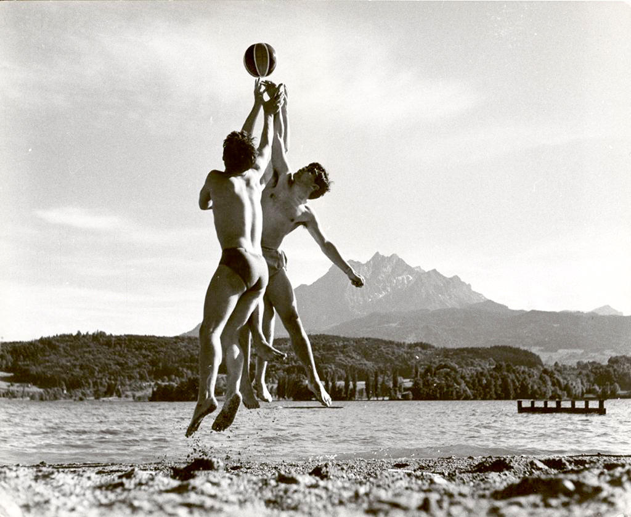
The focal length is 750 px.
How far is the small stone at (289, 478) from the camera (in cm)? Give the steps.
Edge pixels: (276, 477), (299, 481)
Physical size ≈ 20.5 cm
Size in the image = √((299 − 276)² + (481 − 477)²) = 23 px
Distance = focal length × physical size ÷ size in the image = 750 × 20.5 ÷ 23 = 668.5 cm
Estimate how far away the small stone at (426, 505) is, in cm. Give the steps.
Edge pixels: (427, 496), (427, 514)
Physical size ≈ 14.5 cm
Size in the image = 514 − 496 = 18 px
Distance = focal length × physical size ÷ size in the image = 750 × 14.5 ÷ 18 = 604.2 cm
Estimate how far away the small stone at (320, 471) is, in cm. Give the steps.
Edge pixels: (308, 473), (329, 473)
Physical size ≈ 22.5 cm
Size in the image = 329 − 308 = 21 px
Distance = focal length × physical size ÷ size in the image = 750 × 22.5 ÷ 21 = 803.6 cm
